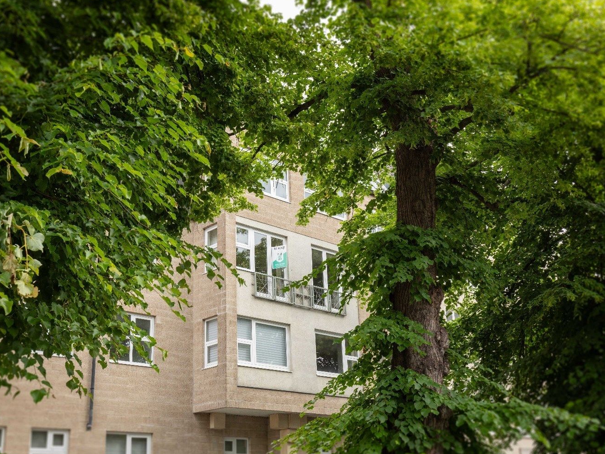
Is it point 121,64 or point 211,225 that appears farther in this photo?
point 211,225

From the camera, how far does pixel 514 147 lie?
25.8ft

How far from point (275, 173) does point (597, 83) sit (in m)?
7.01

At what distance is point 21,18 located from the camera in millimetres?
4534

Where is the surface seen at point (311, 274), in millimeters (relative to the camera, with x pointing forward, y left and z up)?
(9463, -126, -673)

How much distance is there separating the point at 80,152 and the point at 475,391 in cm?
521

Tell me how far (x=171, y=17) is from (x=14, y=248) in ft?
6.93

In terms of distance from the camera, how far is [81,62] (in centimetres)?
483

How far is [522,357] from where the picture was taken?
24.1 ft

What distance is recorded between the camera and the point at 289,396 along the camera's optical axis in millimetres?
16977

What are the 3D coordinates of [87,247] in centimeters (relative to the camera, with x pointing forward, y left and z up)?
(606, 198, -18)

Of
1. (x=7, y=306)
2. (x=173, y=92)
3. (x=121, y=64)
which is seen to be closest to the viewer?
(x=7, y=306)

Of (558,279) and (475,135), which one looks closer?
(558,279)

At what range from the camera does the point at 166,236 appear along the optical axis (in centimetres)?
710

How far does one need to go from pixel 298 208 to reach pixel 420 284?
40.1 feet

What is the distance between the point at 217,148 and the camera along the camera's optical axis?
30.4ft

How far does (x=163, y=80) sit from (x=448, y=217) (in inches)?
210

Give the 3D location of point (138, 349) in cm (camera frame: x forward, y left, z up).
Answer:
(724, 181, -134)

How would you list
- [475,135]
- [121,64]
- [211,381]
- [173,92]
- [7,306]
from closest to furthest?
[7,306]
[121,64]
[173,92]
[475,135]
[211,381]

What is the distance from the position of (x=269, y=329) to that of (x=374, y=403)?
10.3 meters

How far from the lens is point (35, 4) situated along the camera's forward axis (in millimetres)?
4574

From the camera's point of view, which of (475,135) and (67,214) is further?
(475,135)

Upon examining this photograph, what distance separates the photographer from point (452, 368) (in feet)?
26.1
